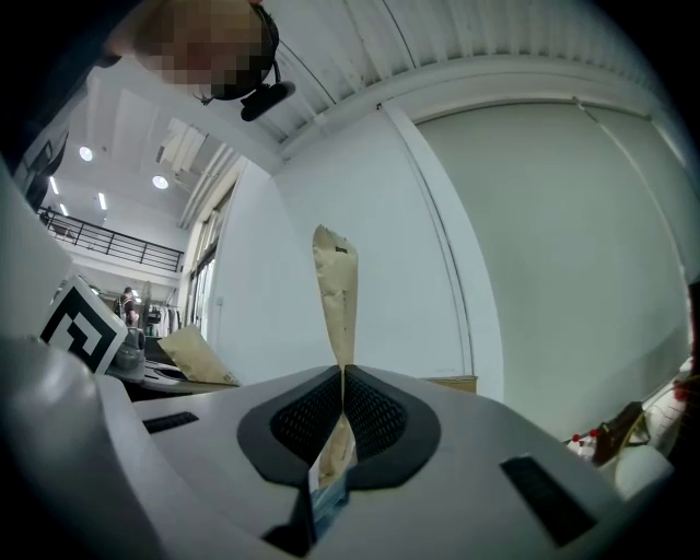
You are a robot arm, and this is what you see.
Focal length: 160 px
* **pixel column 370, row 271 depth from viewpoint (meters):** 0.685
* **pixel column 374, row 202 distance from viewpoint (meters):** 0.756
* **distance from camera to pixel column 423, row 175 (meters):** 0.629
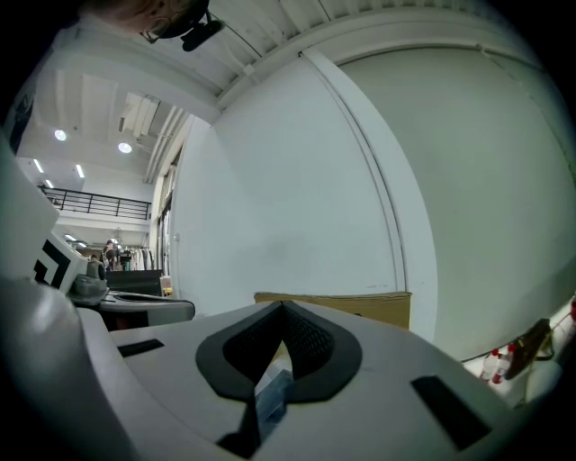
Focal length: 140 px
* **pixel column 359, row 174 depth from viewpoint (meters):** 0.433
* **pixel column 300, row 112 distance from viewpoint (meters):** 0.596
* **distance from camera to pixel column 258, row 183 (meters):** 0.682
